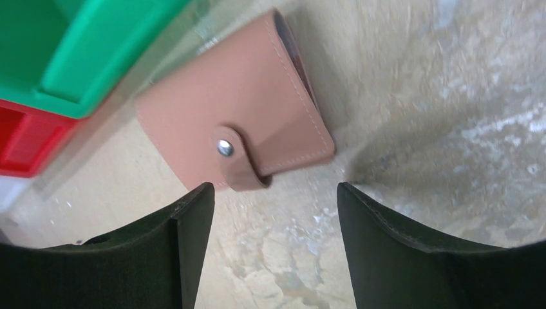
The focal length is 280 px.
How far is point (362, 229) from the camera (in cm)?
10.7
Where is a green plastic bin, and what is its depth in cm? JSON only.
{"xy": [75, 42], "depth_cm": 12.9}
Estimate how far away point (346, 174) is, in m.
0.153
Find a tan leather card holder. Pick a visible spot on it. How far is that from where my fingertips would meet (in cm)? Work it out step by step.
Where the fingertips would meet: at (275, 187), depth ≈ 15.0 cm
Tan leather card holder: at (232, 122), depth ≈ 14.1 cm
Ahead = object depth − fingertip depth = 14.1 − 15.0 = -0.9 cm
Right of the fingertips ≈ -2.2 cm
Down from the fingertips ≈ -3.4 cm
Distance = √(ahead² + right² + down²) = √((-0.9)² + (-2.2)² + (-3.4)²) = 4.1 cm
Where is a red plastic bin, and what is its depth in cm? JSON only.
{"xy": [37, 131], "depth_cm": 18.9}
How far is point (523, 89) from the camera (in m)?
0.107
